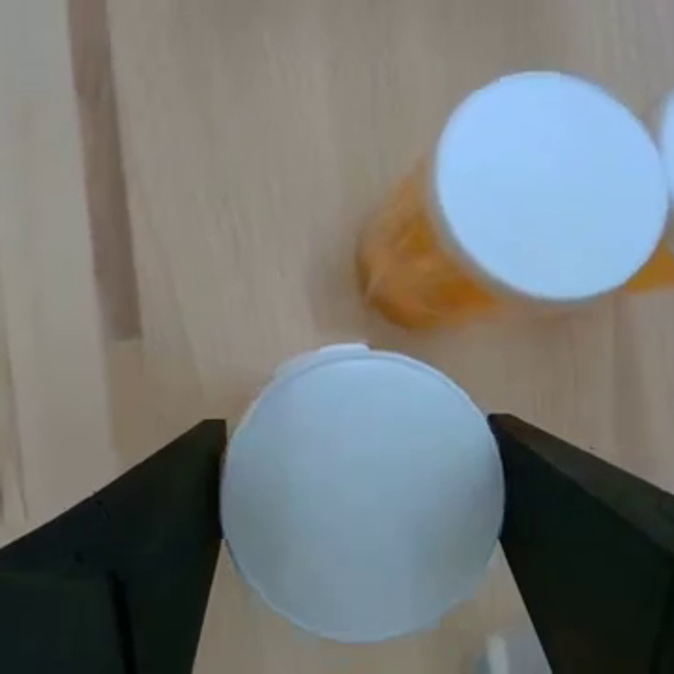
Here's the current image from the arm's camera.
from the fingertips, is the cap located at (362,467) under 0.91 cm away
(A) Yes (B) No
B
